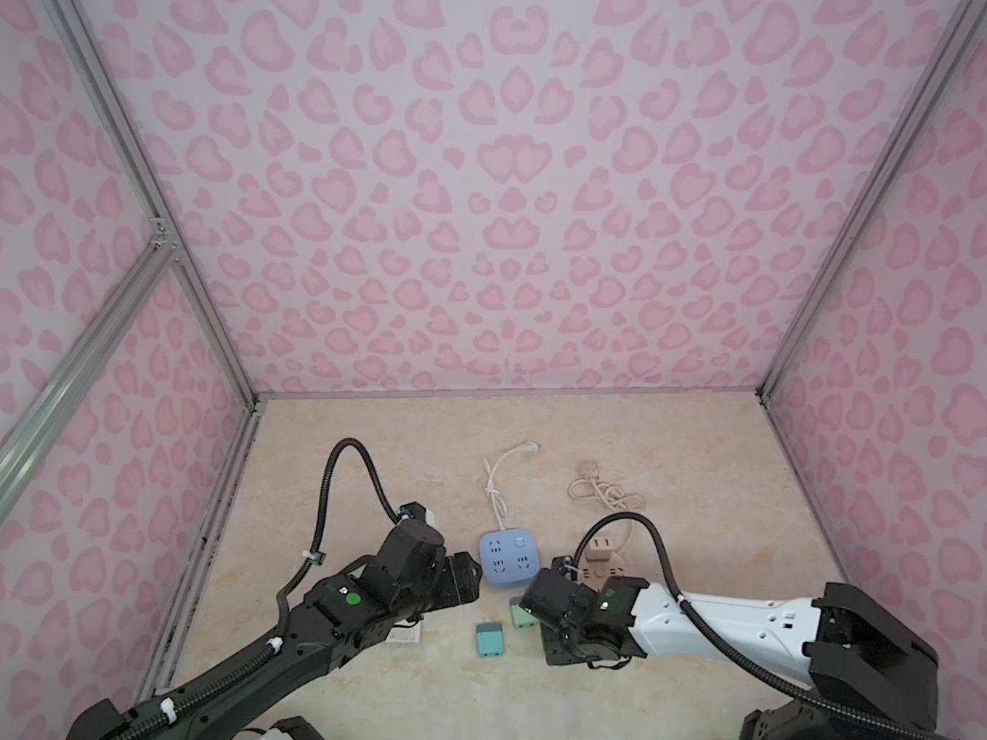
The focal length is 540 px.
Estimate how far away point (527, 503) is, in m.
1.049
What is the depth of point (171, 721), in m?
0.434
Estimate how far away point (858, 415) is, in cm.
99.3
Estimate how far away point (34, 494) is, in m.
0.699
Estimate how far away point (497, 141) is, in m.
0.869
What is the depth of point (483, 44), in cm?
77.5
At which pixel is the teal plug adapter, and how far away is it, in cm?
(491, 638), 86.2 cm
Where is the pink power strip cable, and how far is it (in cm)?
(585, 478), 105.6 cm
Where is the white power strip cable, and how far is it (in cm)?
(528, 446), 111.2 cm
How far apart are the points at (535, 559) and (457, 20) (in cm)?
82.1
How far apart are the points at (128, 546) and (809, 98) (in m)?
1.269
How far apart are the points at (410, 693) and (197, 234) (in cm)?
86.1
